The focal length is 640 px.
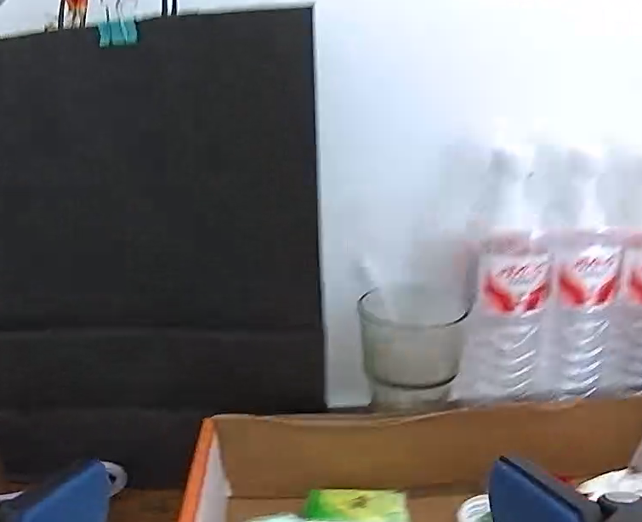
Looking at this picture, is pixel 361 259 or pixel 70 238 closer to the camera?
pixel 70 238

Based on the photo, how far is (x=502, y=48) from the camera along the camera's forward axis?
457mm

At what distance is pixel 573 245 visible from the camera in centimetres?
46.1

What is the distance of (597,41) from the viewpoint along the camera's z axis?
1.493 ft

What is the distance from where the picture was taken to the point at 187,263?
39.0 centimetres

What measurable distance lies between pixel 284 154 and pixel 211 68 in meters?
0.066

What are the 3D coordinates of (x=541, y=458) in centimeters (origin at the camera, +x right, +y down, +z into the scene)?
(16.0, 14.0, 42.3)

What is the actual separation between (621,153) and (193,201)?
34.1 cm

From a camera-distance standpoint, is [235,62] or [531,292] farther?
[531,292]

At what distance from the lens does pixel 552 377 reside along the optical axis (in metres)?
0.495

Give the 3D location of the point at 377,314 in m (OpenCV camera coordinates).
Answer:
(0.044, 0.042, 0.495)

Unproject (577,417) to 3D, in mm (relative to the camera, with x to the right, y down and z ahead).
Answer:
(182, 107, 414)

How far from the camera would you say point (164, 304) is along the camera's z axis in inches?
15.71

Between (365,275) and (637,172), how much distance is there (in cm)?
24.1

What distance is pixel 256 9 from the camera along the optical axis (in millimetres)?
340

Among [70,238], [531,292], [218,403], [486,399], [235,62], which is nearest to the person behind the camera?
[235,62]

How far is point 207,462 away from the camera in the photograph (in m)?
0.363

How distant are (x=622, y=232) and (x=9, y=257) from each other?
1.495 ft

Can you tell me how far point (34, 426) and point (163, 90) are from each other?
0.260 metres

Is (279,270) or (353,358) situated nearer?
(279,270)

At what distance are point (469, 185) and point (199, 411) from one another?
0.882 ft

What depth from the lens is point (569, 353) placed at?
485 mm

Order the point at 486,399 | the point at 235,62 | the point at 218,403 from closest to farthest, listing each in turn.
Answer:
1. the point at 235,62
2. the point at 218,403
3. the point at 486,399
